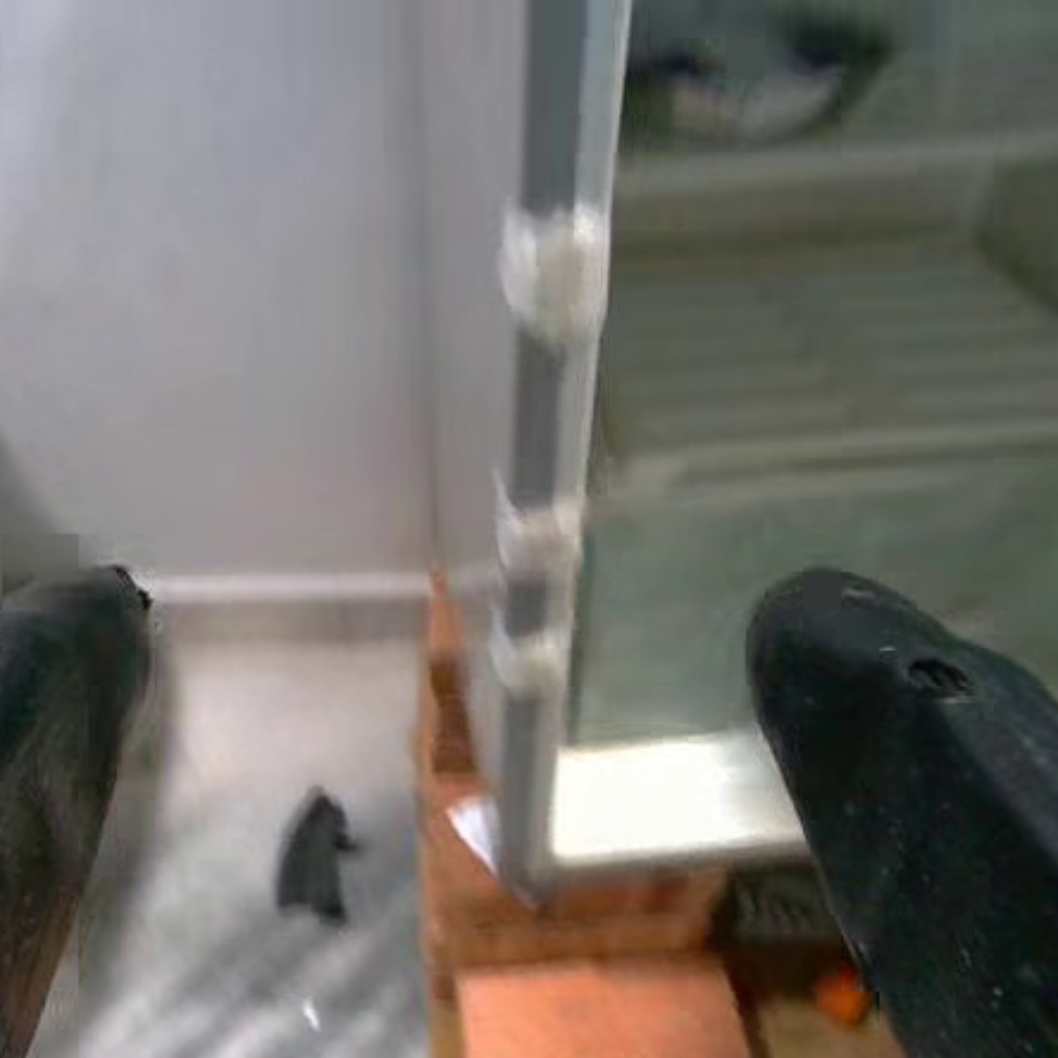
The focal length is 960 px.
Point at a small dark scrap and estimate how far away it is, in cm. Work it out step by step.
Position in the image: (315, 854)
Edge pixels: (308, 910), (328, 792)
Size in the image = √((328 - 308)² + (910 - 792)²) = 120 px
True size ≈ 11.3 cm
Distance from the camera = focal length × true size / size in the image = 960 × 11.3 / 120 = 90.4 cm
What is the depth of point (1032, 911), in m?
0.06
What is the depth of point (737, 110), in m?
0.39
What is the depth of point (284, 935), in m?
0.85
